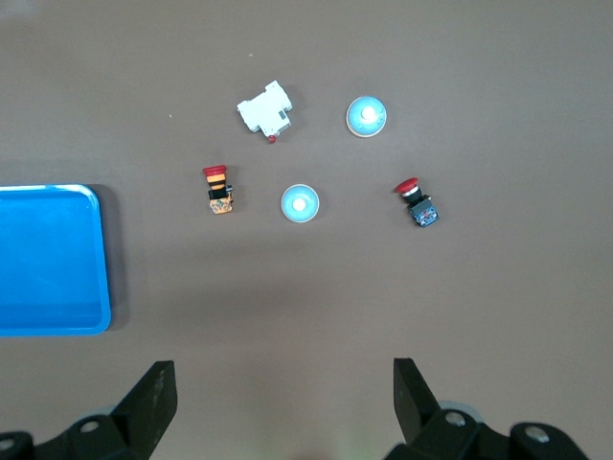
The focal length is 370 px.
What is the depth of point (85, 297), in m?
0.664
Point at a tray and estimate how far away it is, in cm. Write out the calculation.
Location: (54, 289)
Edges: (52, 185), (55, 335)
Size in pixels = sqrt((55 - 52)**2 + (335 - 185)**2) = 150 px
Physical size ~ 26.4 cm
Distance = focal length * physical size / size in pixels = 370 * 26.4 / 150 = 65.1 cm
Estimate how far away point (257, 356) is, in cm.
67.2
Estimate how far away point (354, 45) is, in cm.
59.3
